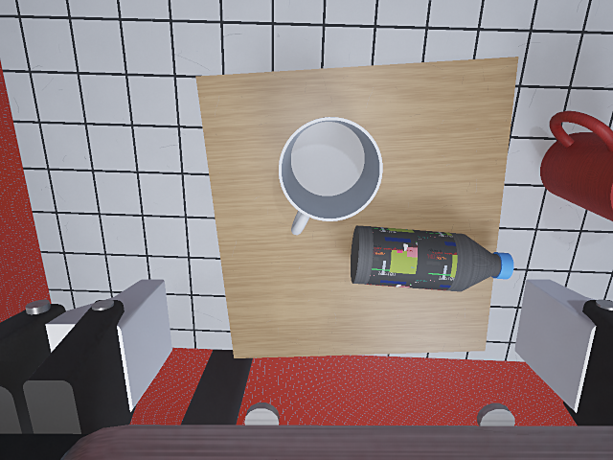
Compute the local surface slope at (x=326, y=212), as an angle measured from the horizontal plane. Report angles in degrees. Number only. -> 89
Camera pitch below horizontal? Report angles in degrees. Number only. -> 72
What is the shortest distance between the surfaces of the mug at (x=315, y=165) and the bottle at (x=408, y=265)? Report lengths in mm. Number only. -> 31
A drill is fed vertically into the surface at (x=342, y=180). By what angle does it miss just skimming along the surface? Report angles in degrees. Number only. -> 90
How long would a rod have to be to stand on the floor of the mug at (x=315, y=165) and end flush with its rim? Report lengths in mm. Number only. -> 82
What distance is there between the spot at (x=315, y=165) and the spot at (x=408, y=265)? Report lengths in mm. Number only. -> 151
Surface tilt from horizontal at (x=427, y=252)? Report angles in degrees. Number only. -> 35
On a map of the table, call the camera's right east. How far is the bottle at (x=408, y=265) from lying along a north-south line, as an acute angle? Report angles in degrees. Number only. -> 90
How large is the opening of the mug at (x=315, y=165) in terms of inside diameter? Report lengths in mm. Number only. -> 90
